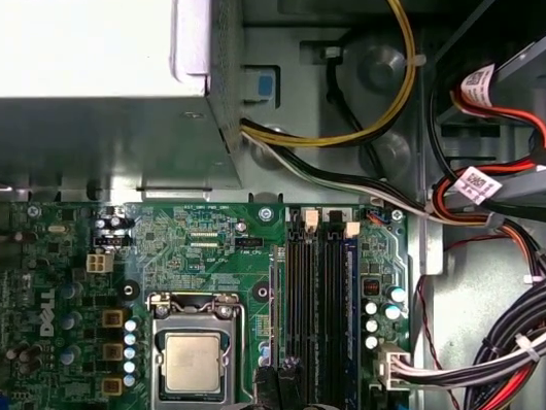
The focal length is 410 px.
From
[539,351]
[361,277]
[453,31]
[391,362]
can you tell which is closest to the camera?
[539,351]

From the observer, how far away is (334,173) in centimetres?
23.1

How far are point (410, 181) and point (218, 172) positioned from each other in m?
0.119

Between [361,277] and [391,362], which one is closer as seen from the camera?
[391,362]

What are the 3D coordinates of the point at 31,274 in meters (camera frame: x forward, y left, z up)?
(0.223, 0.138, -0.040)

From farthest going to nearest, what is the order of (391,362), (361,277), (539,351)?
1. (361,277)
2. (391,362)
3. (539,351)

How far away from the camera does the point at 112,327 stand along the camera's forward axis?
0.213 meters

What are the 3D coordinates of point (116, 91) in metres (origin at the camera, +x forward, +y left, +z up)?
(0.089, 0.035, 0.025)

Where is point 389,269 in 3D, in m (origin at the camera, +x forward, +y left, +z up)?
(0.227, -0.064, -0.036)

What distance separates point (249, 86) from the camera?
0.247 metres

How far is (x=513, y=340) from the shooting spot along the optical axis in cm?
17.7

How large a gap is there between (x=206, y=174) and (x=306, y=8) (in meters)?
0.115

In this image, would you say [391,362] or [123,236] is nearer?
[391,362]

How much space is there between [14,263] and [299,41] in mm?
211

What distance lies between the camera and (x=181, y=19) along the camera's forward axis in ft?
0.298

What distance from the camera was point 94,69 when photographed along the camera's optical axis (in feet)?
0.294

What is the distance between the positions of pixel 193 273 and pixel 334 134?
115 millimetres

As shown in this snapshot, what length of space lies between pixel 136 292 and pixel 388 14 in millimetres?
211

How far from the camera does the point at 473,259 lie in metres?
0.243

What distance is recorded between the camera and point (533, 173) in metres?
0.144

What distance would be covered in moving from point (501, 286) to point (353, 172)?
4.34 inches

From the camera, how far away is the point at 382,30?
9.81 inches
